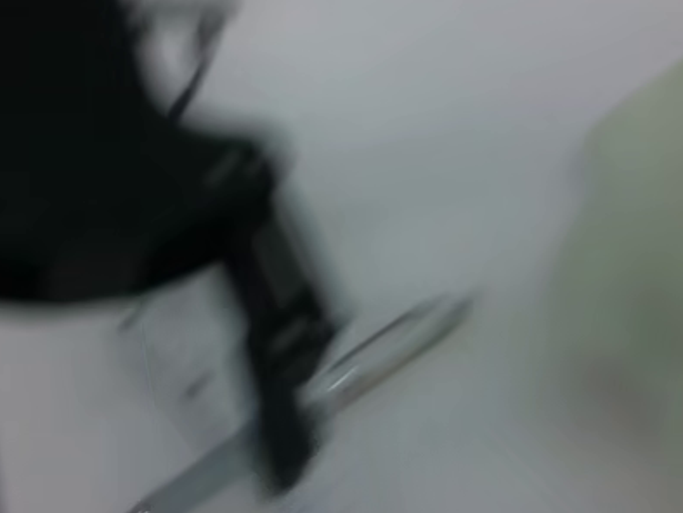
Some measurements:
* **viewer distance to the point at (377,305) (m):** 0.37
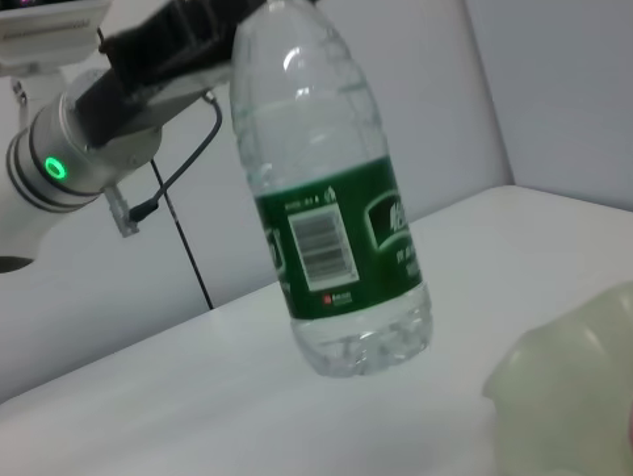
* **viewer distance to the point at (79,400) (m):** 0.71
